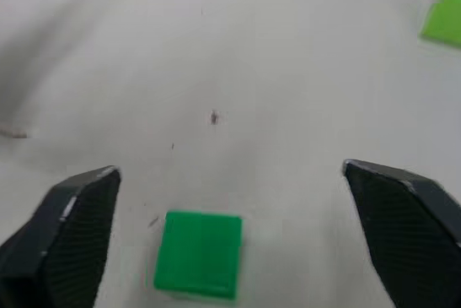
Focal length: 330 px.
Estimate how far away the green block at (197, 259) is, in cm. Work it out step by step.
Physical size: about 2.9 cm
Edge pixels: (194, 297), (201, 212)
Size in the image = sqrt((201 - 194)^2 + (297 - 212)^2) = 85 px
Depth = focal length * physical size / size in the image = 330 * 2.9 / 85 = 11.3 cm
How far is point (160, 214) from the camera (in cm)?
14.4
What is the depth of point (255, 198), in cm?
14.5
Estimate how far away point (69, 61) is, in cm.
20.6
